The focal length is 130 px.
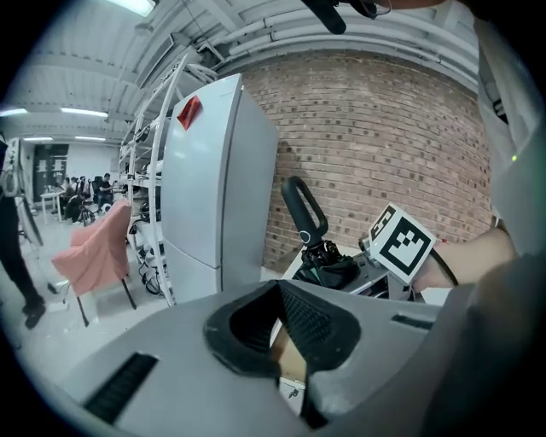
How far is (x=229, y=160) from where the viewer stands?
476 mm

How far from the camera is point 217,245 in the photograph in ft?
1.67

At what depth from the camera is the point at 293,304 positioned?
0.08 meters

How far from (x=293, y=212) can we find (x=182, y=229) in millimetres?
603

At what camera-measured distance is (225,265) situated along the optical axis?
591mm

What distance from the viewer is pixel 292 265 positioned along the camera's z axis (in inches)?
21.31

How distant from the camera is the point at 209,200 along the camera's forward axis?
467mm

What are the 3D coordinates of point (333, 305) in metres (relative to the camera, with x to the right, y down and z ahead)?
(0.034, 0.051, 0.062)

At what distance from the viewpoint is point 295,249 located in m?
1.01

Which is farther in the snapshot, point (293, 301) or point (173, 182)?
point (173, 182)

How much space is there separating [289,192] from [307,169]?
798 millimetres

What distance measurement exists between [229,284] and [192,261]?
23.4 centimetres

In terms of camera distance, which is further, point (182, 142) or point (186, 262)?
point (186, 262)

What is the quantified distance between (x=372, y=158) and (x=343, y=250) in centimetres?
66.9

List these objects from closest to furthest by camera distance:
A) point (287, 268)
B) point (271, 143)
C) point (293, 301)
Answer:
point (293, 301), point (271, 143), point (287, 268)

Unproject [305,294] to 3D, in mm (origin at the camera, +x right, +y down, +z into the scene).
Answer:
(22, 53, 79)

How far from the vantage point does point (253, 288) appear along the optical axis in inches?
3.48
